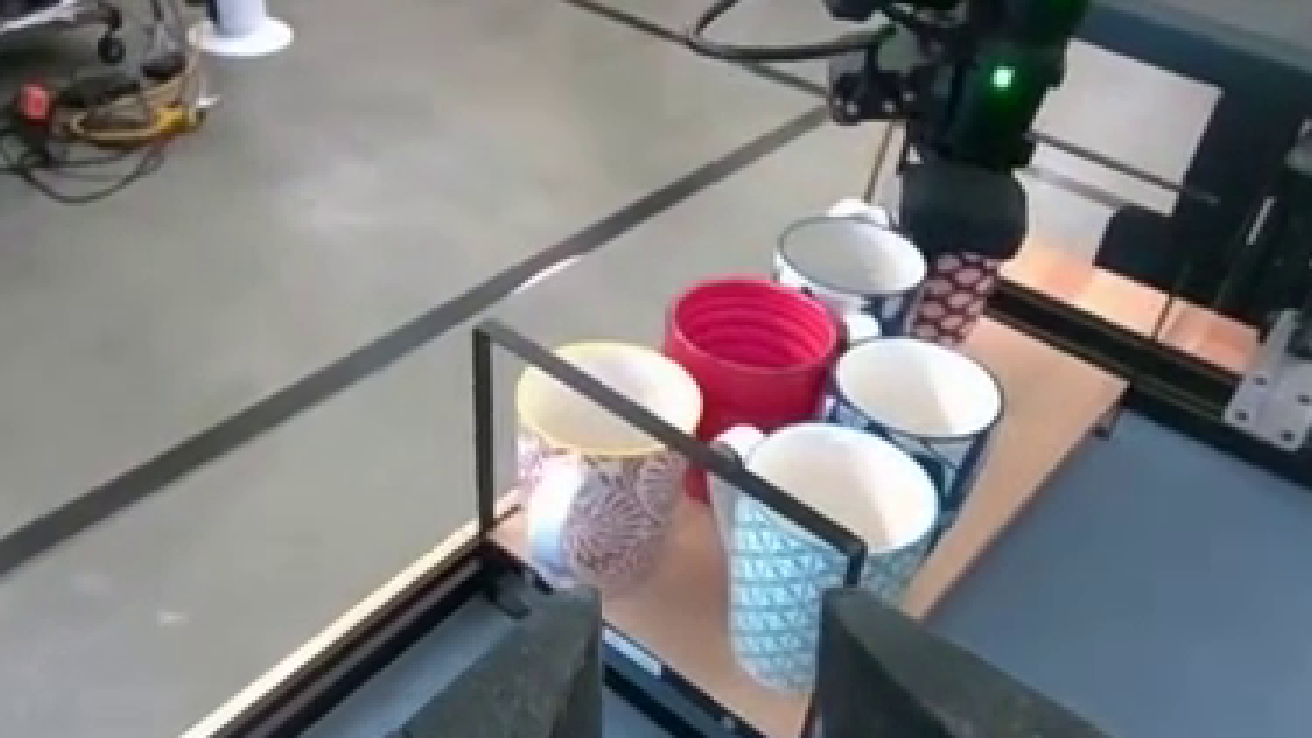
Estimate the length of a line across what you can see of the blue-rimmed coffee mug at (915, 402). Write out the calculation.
True span ≈ 8.6 cm
Endpoints: (856, 343), (977, 464)
Span in the image = √((977 − 856)² + (464 − 343)²) = 171 px
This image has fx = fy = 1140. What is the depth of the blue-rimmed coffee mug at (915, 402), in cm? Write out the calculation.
Distance = focal length × true span ÷ span in the image = 1140 × 8.6 ÷ 171 = 57.3 cm
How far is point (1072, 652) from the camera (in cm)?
62.8
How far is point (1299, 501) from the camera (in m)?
0.745
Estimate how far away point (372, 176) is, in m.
2.853
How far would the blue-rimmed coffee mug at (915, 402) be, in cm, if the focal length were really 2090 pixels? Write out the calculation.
Distance = focal length × true span ÷ span in the image = 2090 × 8.6 ÷ 171 = 105.1 cm
